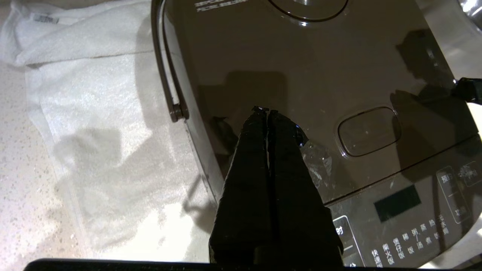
The true width of the oval release button at pixel [369, 131] is 31 millimetres.
The oval release button at pixel [369, 131] is at a depth of 191 millimetres.
Seen from the camera, the white towel at pixel [136, 197] lies at a depth of 360 millimetres.
